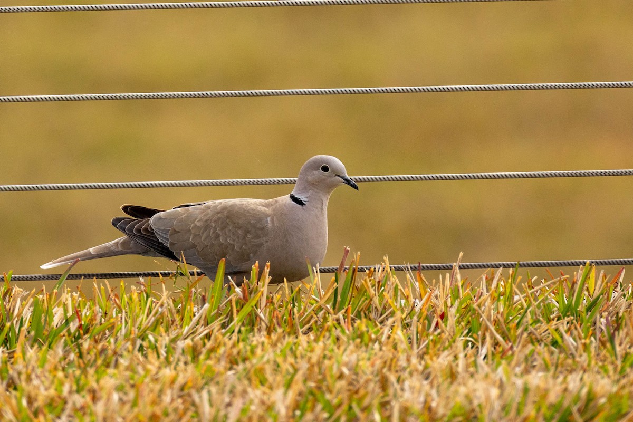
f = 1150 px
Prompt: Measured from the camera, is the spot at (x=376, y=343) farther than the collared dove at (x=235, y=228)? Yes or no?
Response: No.

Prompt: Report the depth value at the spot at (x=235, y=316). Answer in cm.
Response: 85.8

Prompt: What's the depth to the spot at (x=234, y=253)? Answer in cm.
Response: 109.9

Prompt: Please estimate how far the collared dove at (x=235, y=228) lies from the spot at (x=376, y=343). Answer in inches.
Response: 12.7

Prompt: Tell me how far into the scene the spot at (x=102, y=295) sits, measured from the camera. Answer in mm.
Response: 925

